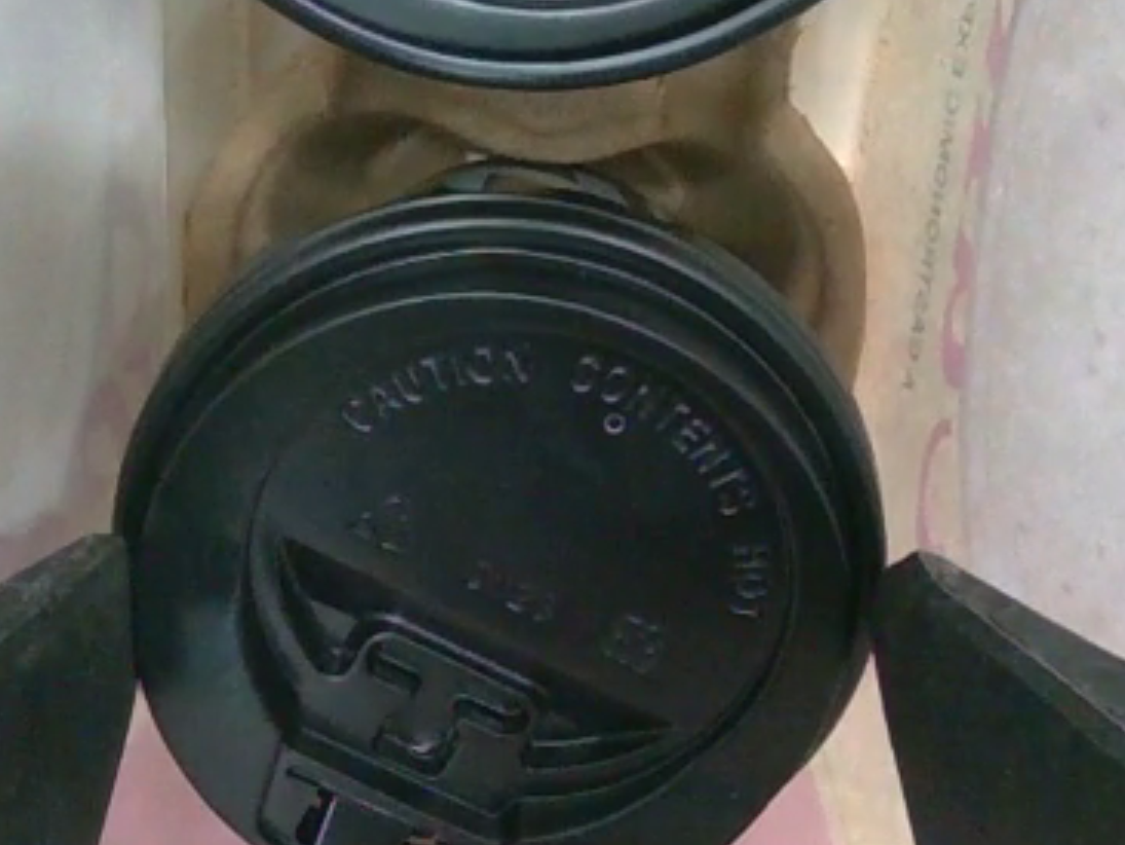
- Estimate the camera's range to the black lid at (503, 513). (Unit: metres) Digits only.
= 0.139
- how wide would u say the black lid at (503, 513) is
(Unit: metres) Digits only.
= 0.084
